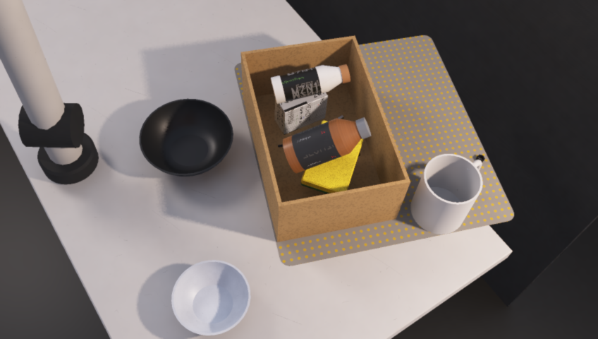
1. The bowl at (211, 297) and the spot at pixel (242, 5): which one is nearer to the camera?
The bowl at (211, 297) is closest.
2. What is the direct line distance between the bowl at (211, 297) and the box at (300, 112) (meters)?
Straight line: 0.346 meters.
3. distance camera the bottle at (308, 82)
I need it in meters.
Its depth is about 1.006 meters.
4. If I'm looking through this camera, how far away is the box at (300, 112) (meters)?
Roughly 1.054 meters from the viewpoint.
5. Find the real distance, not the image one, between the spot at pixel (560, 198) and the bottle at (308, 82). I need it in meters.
0.679 meters
